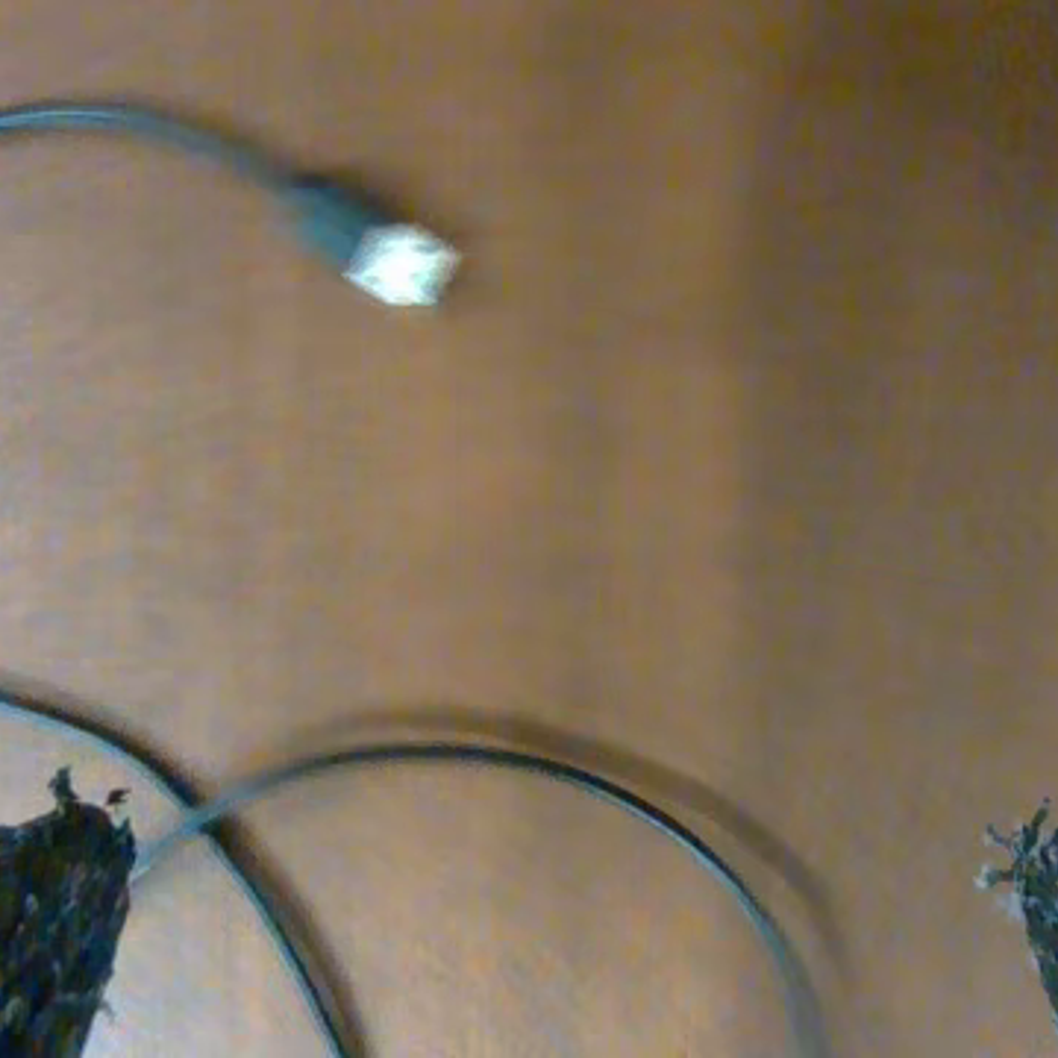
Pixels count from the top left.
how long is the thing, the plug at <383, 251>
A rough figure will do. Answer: 4 centimetres
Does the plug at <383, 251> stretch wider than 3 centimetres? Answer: No
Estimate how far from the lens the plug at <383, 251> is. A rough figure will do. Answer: 20 centimetres
